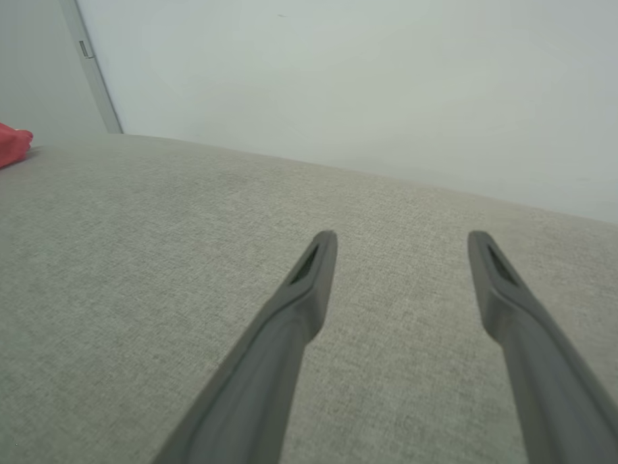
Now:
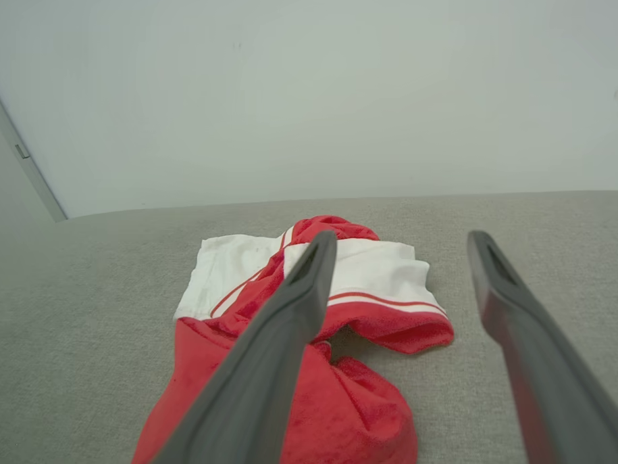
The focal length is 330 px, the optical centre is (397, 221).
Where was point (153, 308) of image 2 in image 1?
[61, 333]
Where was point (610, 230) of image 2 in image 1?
out of view
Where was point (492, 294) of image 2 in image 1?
on the gripper
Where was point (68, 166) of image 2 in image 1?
[133, 78]
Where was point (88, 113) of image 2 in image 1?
[158, 18]
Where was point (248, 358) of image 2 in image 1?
on the gripper
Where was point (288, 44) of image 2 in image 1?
out of view
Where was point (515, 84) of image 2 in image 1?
out of view
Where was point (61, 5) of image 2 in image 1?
out of view
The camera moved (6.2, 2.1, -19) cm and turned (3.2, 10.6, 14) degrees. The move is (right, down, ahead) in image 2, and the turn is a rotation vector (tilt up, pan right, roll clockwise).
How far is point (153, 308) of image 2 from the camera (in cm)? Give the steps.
Match in image 1: (61, 333)
Lens distortion: too large to triangulate
Estimated depth ≈ 30.9 cm
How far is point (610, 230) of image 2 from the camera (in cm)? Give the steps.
Match in image 1: out of view, so can't triangulate
Estimated depth ≈ 38.0 cm
